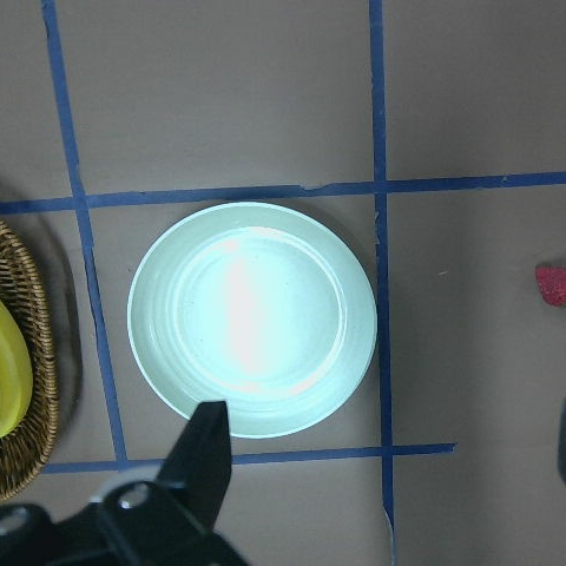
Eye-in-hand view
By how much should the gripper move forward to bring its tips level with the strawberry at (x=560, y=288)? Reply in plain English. In the gripper's forward direction, the gap from the tips to the strawberry at (x=560, y=288) measures 0.284 m.
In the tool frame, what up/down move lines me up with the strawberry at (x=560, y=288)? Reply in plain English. For the arm to point straight at the strawberry at (x=560, y=288), its up/down shift in the gripper's frame is 0.025 m down.
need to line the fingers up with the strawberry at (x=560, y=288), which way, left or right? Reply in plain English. The strawberry at (x=560, y=288) is positioned to the gripper's right.
